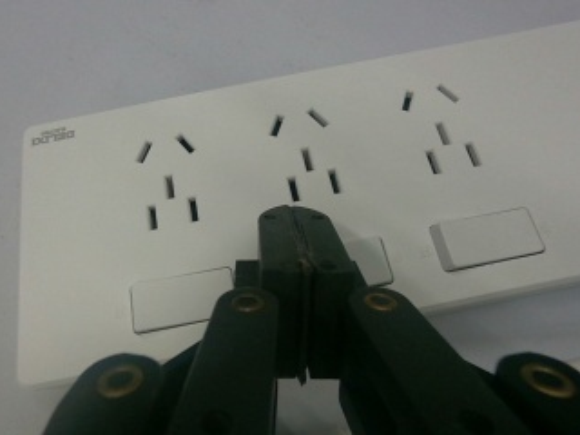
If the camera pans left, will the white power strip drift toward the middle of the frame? no
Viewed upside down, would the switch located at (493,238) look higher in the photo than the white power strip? yes
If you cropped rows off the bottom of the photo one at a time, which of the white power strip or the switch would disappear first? the switch
